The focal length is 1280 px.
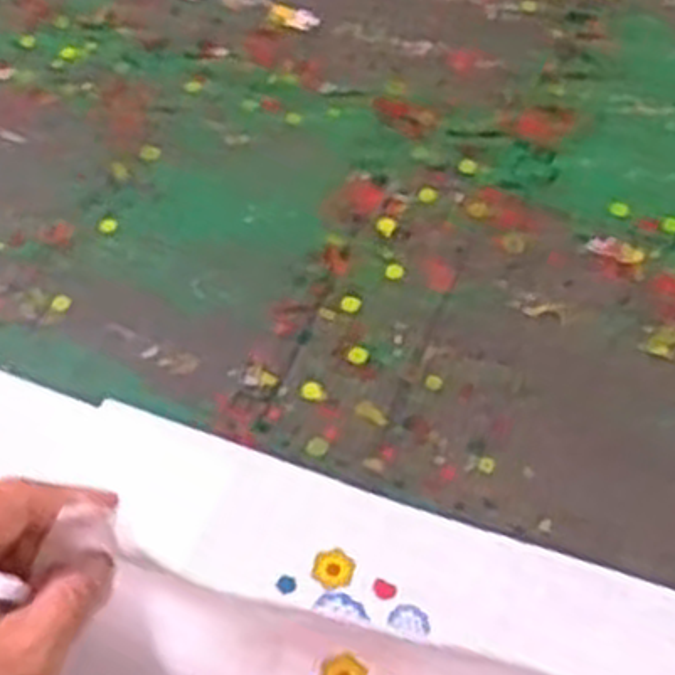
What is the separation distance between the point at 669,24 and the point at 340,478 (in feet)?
1.198

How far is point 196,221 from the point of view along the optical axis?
0.696 meters

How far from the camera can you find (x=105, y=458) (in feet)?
2.018

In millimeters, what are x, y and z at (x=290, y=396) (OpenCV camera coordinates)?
(-24, 29, 639)

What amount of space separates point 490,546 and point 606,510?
5.7 cm

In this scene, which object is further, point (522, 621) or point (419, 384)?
point (419, 384)

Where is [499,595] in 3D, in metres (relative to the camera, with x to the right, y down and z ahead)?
(0.071, 0.114, 0.586)

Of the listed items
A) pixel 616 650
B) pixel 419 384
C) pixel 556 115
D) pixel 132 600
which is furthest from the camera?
pixel 556 115

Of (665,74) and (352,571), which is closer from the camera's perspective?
(352,571)

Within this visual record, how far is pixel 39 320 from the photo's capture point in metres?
0.655

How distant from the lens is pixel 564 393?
642 mm

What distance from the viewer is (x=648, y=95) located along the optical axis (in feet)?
2.469

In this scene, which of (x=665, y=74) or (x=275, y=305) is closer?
(x=275, y=305)

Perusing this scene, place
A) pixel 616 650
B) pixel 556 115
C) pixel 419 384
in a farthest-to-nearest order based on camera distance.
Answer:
pixel 556 115
pixel 419 384
pixel 616 650

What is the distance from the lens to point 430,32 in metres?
0.777

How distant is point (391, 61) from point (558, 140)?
11.0 centimetres

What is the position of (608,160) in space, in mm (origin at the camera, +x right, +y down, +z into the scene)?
(150, -99, 729)

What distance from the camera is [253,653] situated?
530 mm

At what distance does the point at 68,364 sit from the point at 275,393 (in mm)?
106

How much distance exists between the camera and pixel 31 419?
24.55 inches

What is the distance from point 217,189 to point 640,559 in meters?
0.292

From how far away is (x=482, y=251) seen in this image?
688mm

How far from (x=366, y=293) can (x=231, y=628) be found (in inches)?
8.27
